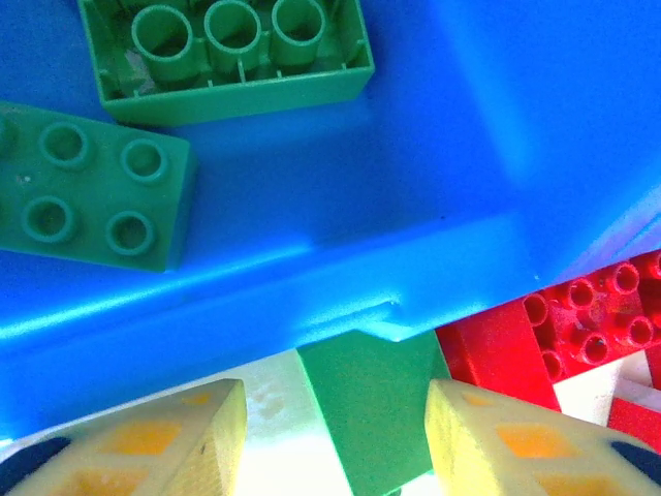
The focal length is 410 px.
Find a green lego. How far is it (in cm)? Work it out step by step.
Location: (97, 191)
Opposite edges: (80, 259), (99, 122)
Size in pixels = √((99 - 80)² + (259 - 122)²) = 138 px
Actual size ≈ 3.0 cm
Distance from the camera = focal length · actual size / size in pixels = 410 · 3.0 / 138 = 8.9 cm
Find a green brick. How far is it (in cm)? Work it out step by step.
Location: (370, 381)
Opposite edges: (327, 427), (426, 389)
Size in pixels = √((426 - 327)² + (427 - 389)²) = 106 px
Actual size ≈ 2.4 cm
Distance from the camera = focal length · actual size / size in pixels = 410 · 2.4 / 106 = 9.3 cm
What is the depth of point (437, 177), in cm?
9.8
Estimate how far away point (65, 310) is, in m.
0.104
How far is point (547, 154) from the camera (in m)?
0.064
